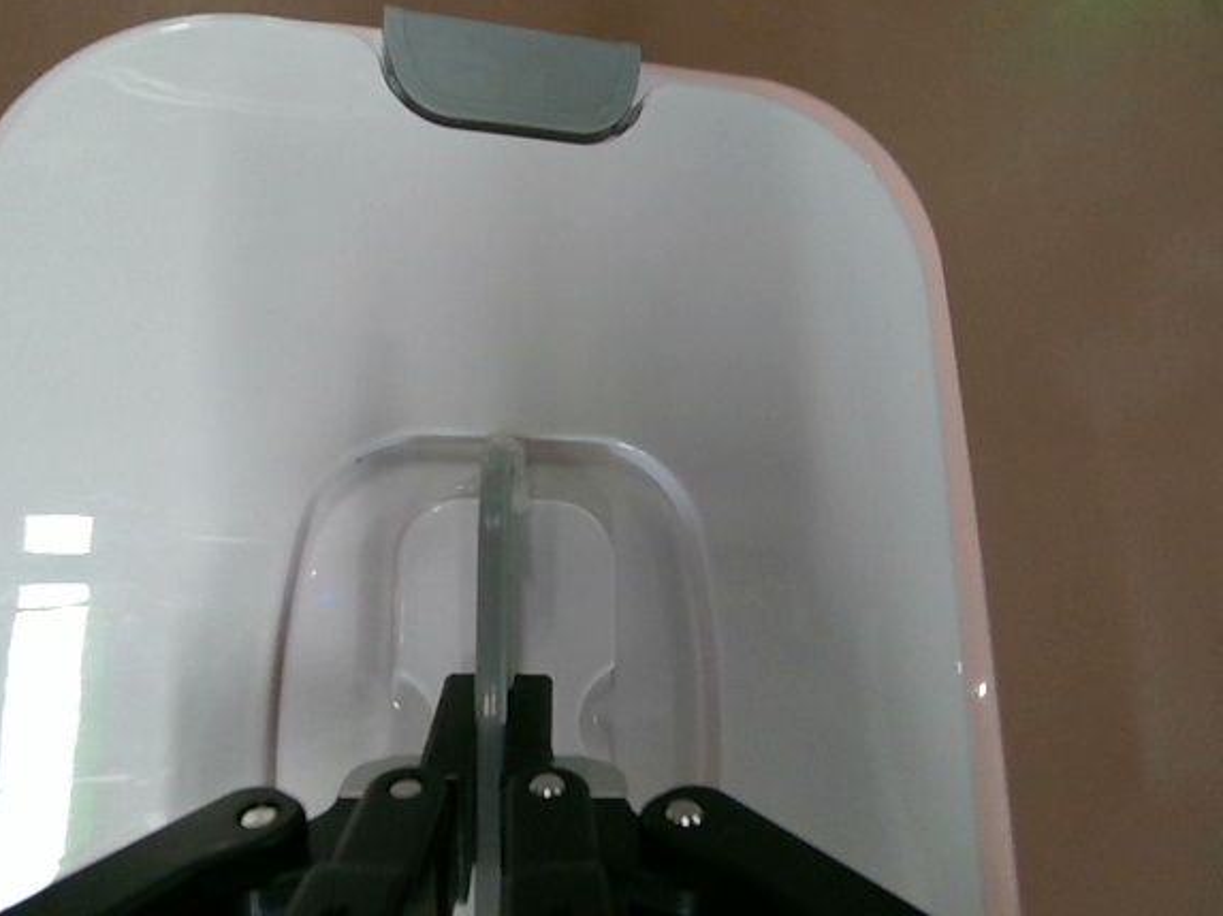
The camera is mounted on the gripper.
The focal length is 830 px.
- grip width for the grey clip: 28mm.
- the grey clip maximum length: 66mm.
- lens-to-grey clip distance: 216mm.
